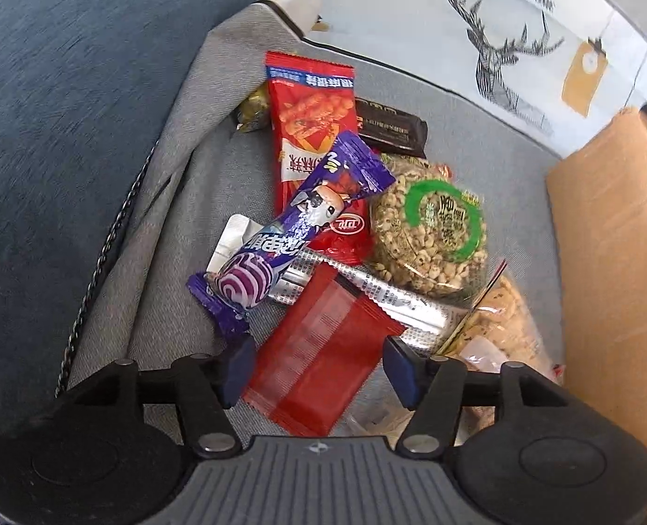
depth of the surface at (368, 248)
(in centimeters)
20.7
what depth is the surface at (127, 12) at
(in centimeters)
9.1
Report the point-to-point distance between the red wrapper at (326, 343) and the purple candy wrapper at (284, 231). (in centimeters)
5.8
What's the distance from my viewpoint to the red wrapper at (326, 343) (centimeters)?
16.8
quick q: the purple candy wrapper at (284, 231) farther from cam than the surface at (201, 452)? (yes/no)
Yes.
